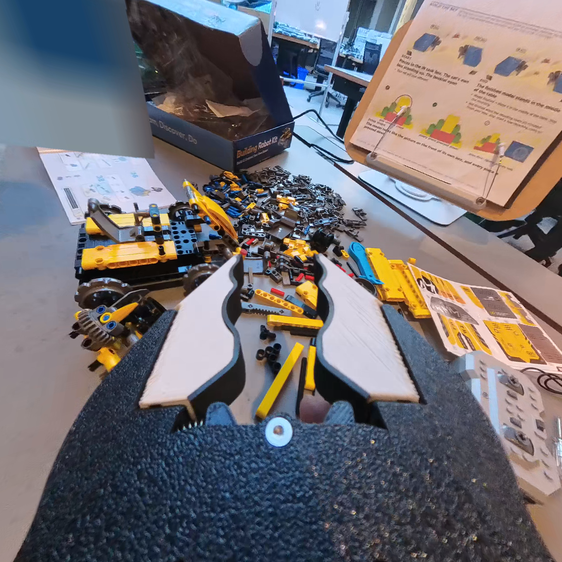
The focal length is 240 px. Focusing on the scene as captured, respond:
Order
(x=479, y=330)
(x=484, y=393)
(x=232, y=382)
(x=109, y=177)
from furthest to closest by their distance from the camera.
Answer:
(x=109, y=177) > (x=479, y=330) > (x=484, y=393) > (x=232, y=382)

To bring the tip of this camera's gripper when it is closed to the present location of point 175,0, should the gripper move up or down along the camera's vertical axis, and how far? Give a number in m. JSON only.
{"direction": "up", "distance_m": 0.398}

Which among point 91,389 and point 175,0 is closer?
point 91,389

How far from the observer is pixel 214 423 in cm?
5.6

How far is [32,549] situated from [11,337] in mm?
220

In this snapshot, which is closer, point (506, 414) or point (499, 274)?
point (506, 414)

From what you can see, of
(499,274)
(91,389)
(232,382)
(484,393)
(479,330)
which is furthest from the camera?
(499,274)

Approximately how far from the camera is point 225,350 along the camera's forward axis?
7.5cm

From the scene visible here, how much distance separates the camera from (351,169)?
577mm

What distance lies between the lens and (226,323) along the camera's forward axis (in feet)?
0.282

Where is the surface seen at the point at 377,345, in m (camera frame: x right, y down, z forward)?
(0.032, 0.021, 0.078)

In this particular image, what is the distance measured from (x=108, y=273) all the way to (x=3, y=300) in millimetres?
86

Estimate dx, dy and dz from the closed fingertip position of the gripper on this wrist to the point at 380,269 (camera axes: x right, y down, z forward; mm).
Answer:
(130, -1, 153)

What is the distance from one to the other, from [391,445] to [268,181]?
1.445 feet

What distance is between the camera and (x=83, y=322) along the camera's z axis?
0.150 m

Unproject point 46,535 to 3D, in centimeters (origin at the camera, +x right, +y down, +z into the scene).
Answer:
(-4.1, 4.4, 4.1)

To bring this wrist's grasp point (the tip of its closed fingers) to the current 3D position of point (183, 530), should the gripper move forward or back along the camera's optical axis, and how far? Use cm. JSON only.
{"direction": "back", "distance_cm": 11.4}

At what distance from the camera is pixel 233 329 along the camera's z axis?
84 mm

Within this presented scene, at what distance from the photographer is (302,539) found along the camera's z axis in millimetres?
38

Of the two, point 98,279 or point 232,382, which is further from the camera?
point 98,279

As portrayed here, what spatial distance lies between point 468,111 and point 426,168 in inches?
3.88

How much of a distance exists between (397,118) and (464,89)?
10.0 cm

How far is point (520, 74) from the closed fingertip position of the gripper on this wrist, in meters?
0.515

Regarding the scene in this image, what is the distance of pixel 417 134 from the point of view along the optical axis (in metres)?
0.415

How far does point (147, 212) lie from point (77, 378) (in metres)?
0.144

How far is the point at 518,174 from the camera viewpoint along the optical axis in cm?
37.5

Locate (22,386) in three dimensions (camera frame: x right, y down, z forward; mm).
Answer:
(-179, 73, 163)
